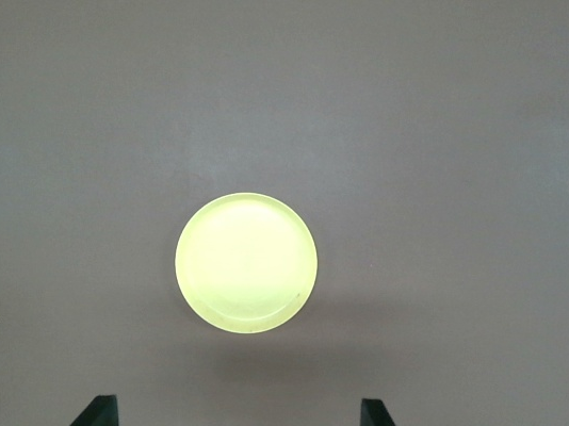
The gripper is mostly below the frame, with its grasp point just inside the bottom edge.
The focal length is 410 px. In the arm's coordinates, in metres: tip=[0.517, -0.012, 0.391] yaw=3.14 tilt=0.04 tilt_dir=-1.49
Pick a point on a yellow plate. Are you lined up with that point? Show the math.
Yellow plate: at (247, 262)
Going straight down, the gripper lands at: (260, 280)
Offset right in the image ≈ -0.017 m
Offset up in the image ≈ 0.024 m
Image right, in the arm's axes = (cos(yaw), sin(yaw)) = (cos(3.14), sin(3.14)) = (-1.000, 0.002)
Image up, in the arm's axes = (-sin(yaw), cos(yaw)) = (-0.002, -1.000)
Move = offset right * image right + offset up * image up = -0.017 * (-1.000, 0.002) + 0.024 * (-0.002, -1.000) = (0.017, -0.024) m
Goal = tip + move = (0.517, -0.012) + (0.017, -0.024) = (0.534, -0.036) m
Distance to move = sqrt(0.017^2 + (-0.024)^2) = 0.029 m
Lined up (within 0.02 m)? 0.029 >= 0.02, so no
